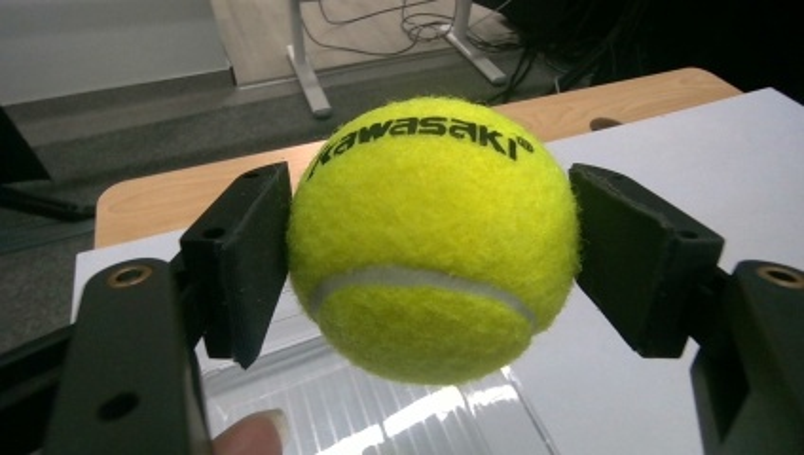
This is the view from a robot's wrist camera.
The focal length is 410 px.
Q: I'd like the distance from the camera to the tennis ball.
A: Estimated at 79 mm.
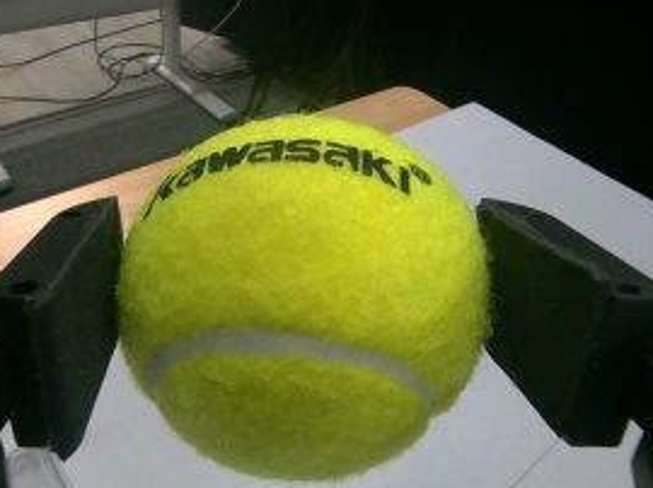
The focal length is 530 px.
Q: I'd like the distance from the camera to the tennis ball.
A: Estimated at 80 mm.
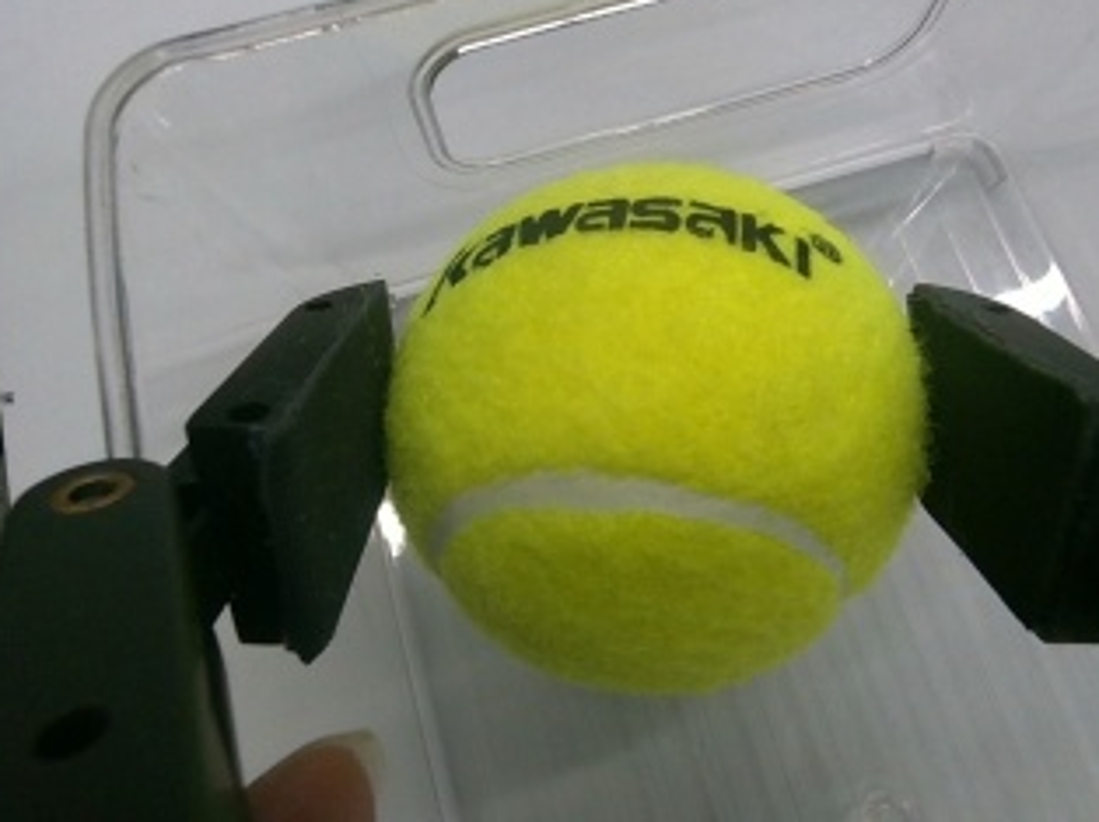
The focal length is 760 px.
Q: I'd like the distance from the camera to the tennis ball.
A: Estimated at 79 mm.
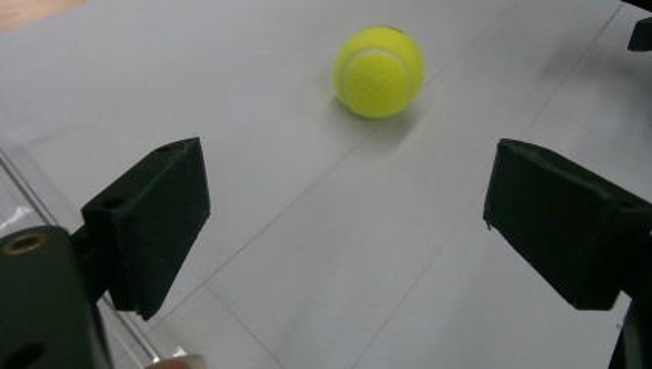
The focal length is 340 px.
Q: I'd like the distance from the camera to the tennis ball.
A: Estimated at 222 mm.
